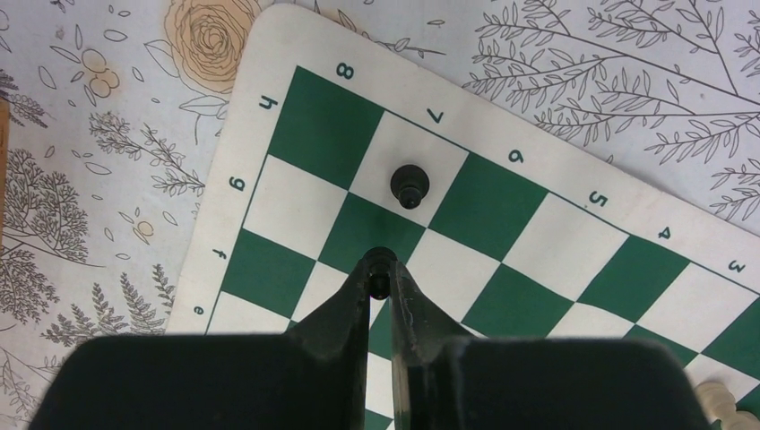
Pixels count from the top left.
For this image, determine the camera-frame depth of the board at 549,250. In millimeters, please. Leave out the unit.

167

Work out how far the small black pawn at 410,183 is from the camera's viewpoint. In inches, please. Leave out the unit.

6.1

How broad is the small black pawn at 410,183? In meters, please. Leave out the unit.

0.015

